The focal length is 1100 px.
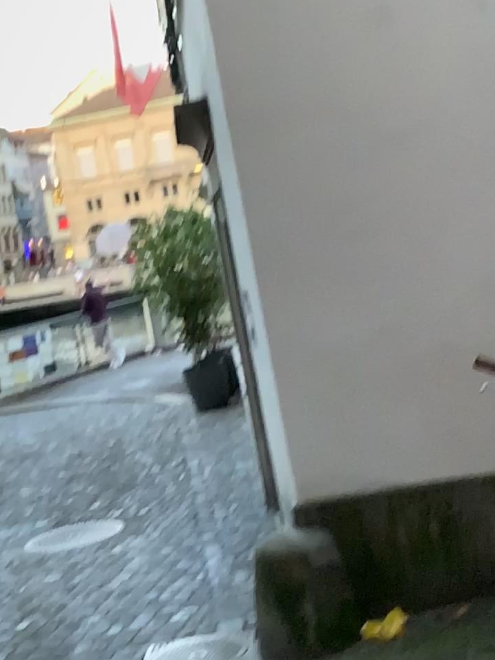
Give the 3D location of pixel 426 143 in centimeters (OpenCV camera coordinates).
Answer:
(75, -78, 461)

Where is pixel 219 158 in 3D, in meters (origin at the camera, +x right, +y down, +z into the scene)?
(-0.12, -0.72, 4.67)

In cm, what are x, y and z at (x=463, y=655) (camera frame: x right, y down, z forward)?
(80, 121, 412)

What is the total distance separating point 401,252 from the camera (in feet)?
15.3

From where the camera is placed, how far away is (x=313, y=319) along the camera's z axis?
4.71 m

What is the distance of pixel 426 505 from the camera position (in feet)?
15.8

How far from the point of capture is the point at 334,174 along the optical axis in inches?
182

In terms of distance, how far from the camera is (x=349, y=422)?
475 centimetres

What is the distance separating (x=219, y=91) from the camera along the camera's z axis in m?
4.60

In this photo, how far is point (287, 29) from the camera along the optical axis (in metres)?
4.58

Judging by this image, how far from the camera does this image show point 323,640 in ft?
14.7

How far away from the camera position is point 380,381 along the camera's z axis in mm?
4736
